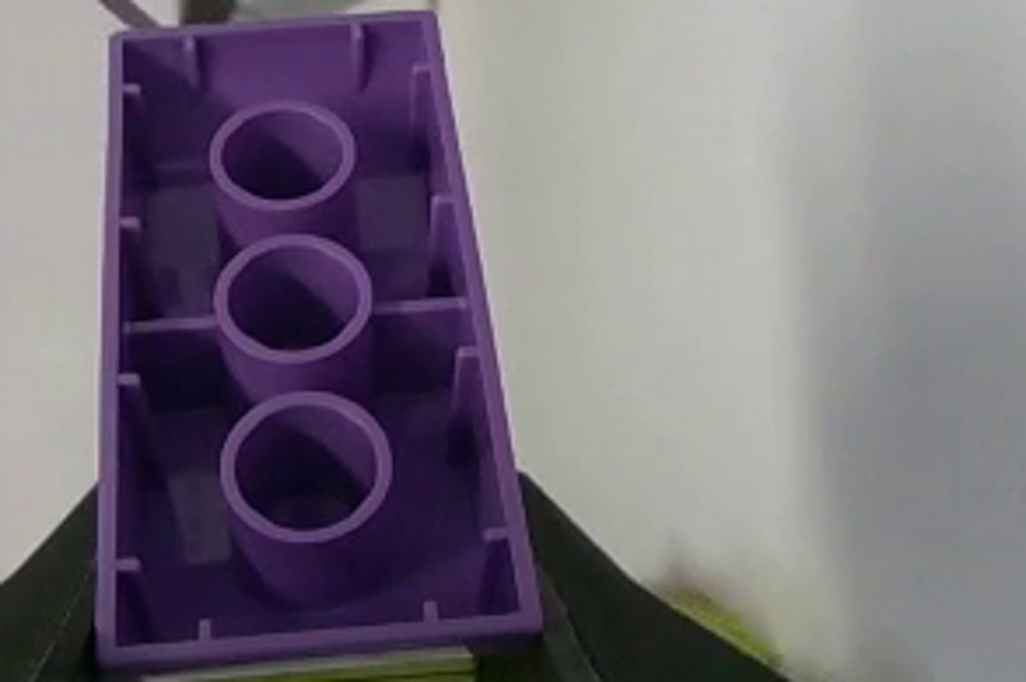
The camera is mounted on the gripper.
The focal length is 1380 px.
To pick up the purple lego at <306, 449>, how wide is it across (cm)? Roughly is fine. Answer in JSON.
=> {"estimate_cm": 3}
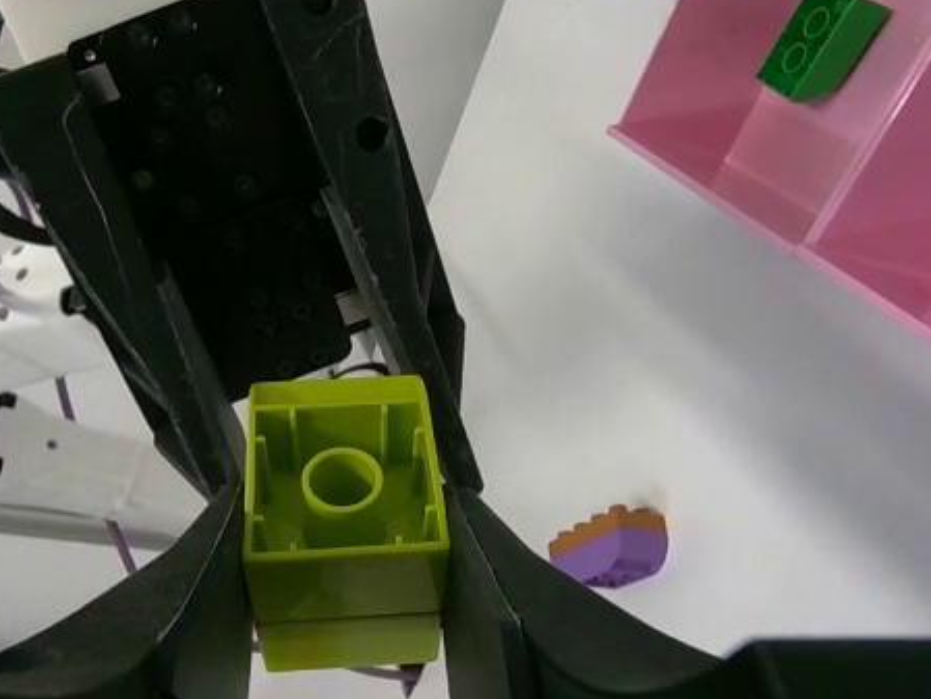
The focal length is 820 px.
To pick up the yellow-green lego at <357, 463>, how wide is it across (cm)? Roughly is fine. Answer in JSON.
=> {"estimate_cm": 3}
